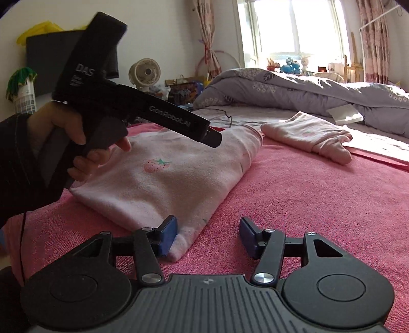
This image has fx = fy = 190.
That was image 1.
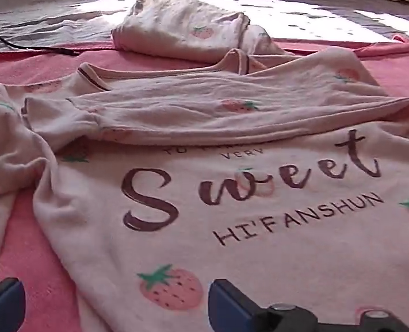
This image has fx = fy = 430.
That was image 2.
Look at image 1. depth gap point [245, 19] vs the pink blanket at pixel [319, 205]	1960 mm.
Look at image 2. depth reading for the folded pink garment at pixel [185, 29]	550 mm.
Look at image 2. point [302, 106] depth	413 mm.
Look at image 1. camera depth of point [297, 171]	262 mm.
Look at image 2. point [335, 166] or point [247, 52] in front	Point [335, 166].
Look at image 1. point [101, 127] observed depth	154 mm.
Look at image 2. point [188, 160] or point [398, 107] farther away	Point [398, 107].
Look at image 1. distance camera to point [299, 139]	359 mm.
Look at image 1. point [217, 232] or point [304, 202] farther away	Point [304, 202].
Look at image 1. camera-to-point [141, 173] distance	220 mm.
